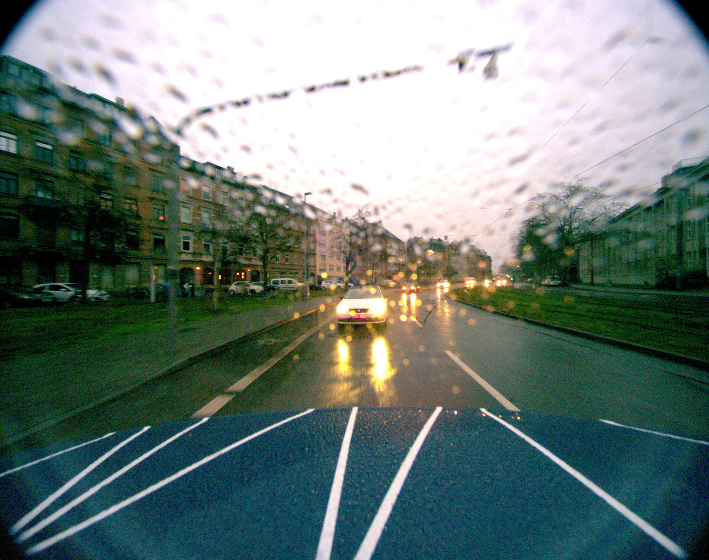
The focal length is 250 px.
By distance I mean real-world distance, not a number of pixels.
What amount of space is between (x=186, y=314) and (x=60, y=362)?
25.6ft

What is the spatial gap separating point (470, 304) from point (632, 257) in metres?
47.1

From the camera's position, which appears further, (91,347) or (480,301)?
(480,301)

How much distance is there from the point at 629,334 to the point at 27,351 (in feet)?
50.4

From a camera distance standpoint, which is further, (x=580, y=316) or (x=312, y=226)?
(x=312, y=226)

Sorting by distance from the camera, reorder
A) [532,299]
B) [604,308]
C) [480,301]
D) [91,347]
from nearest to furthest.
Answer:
1. [91,347]
2. [604,308]
3. [480,301]
4. [532,299]

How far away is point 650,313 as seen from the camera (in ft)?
33.3

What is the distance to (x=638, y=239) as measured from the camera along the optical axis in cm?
3922

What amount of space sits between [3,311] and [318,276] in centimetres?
4267

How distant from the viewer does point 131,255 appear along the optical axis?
89.1 ft

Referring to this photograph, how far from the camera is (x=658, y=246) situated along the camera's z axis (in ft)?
110

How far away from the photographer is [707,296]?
16.3m

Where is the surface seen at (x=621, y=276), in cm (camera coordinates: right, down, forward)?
(4744, -110, 4454)

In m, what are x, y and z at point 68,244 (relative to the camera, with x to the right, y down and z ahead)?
(-26.56, -3.58, 22.98)

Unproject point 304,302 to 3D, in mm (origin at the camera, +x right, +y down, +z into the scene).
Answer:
(-3780, 1458, 18385)

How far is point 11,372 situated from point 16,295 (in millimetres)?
14451

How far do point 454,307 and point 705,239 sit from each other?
105 ft

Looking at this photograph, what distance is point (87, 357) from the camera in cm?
550

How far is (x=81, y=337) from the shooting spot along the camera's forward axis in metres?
7.34

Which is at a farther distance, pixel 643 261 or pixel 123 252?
pixel 643 261

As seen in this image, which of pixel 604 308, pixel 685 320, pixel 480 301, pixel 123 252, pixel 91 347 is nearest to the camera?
pixel 91 347

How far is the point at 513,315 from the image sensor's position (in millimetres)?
10058

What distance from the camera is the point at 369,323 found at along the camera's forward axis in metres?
8.50
